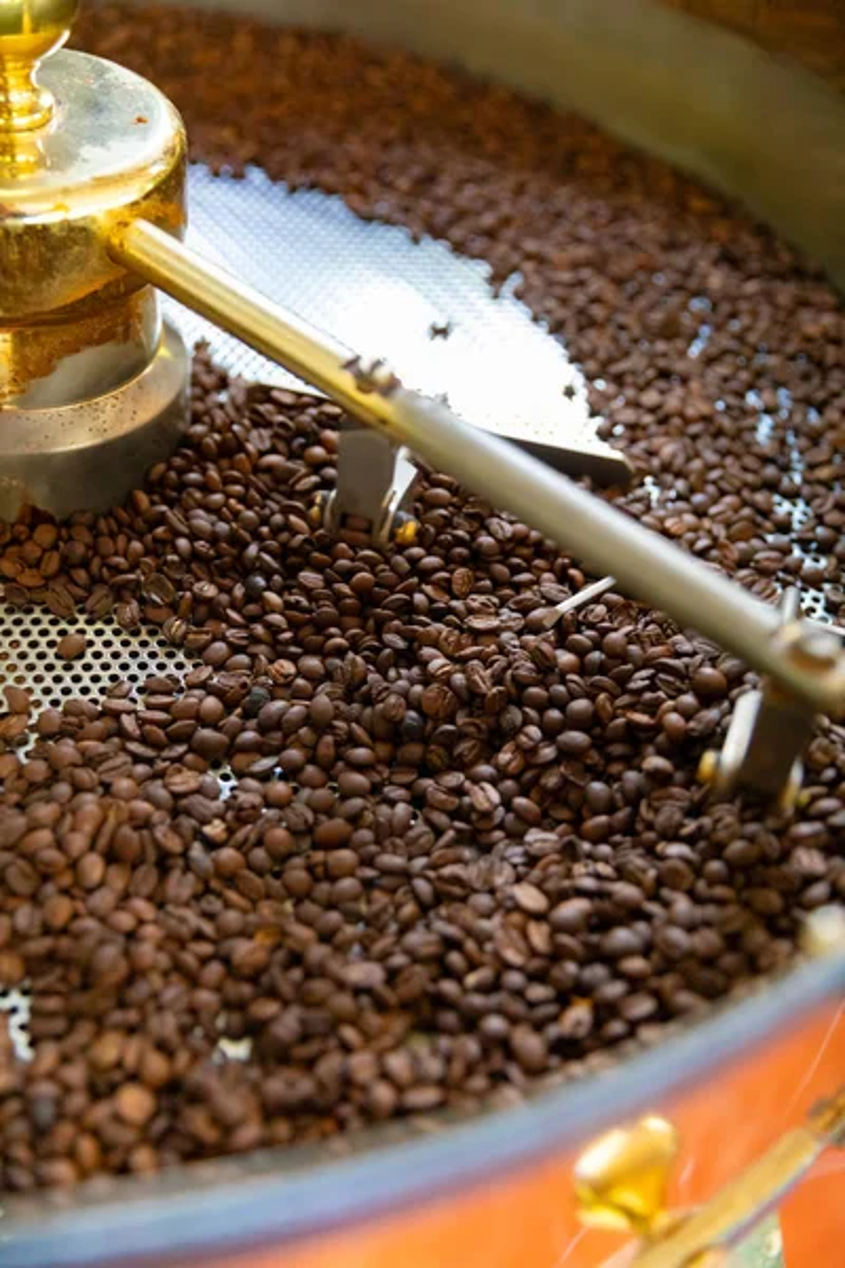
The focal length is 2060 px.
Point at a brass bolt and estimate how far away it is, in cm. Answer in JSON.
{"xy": [628, 1178], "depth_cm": 50.3}
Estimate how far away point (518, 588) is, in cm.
72.1
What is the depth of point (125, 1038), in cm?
58.8
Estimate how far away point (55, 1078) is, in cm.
58.0
